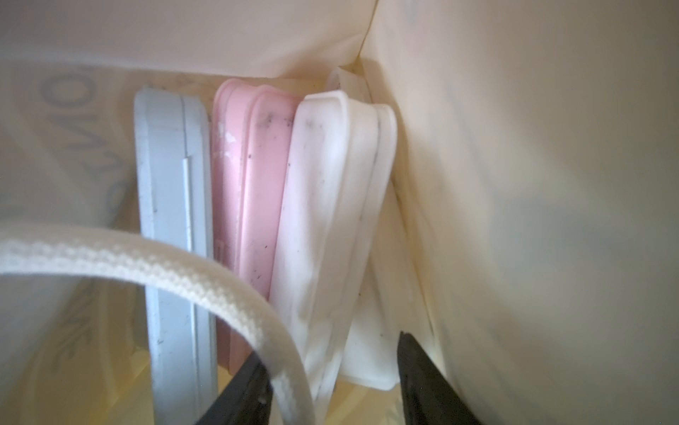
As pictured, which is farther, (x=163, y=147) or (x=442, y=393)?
(x=163, y=147)

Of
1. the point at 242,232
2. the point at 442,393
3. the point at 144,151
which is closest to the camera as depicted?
the point at 442,393

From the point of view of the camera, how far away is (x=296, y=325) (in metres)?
0.113

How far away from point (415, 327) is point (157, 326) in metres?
0.125

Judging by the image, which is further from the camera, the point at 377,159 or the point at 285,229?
the point at 285,229

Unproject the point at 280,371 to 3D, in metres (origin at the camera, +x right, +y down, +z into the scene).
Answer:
(-0.017, 0.044, 0.069)

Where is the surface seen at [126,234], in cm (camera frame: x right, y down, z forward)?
(-5.8, 0.6, 6.5)

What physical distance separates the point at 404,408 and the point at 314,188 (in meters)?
0.086

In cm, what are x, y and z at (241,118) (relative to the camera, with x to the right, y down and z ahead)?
(-4.3, -3.8, 10.7)

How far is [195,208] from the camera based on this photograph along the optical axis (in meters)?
0.102

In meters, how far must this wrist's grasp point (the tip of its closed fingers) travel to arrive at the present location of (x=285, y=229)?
0.057

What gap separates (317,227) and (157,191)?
65mm

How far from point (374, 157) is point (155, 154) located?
0.086 m

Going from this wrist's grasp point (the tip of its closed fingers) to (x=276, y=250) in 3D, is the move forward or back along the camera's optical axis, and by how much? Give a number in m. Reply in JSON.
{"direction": "forward", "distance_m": 0.035}

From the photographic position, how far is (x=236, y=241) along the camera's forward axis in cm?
12.2

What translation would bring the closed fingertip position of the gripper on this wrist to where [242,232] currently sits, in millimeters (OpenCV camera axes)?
(-49, -40, 26)

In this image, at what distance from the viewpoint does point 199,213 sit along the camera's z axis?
10.3 centimetres

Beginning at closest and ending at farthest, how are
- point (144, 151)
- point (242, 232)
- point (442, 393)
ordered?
point (442, 393)
point (144, 151)
point (242, 232)

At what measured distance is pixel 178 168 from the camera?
0.316 ft

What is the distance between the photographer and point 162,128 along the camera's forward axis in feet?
0.303

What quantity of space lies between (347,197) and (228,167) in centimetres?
5.9

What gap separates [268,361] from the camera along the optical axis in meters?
0.069

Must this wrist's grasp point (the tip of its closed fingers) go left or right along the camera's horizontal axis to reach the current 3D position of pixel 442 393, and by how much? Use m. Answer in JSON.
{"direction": "right", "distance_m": 0.028}

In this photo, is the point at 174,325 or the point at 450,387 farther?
the point at 174,325

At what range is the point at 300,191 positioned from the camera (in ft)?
0.369

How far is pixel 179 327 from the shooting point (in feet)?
0.354
